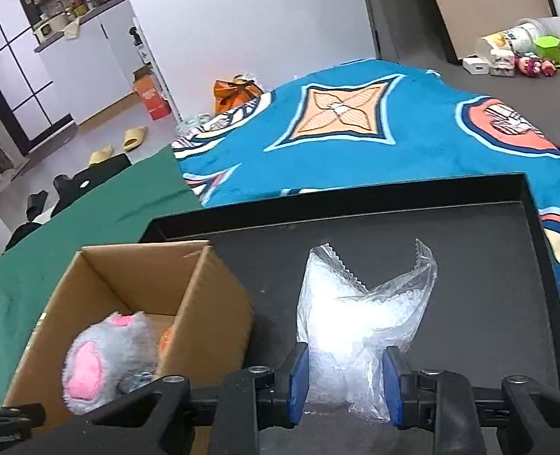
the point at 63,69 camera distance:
224.4cm
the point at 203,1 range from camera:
133.6cm
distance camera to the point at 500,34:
58.3cm
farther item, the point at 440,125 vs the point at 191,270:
The point at 440,125
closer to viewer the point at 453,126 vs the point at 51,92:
The point at 453,126
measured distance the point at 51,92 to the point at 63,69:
56.6cm
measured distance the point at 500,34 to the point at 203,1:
115.4cm
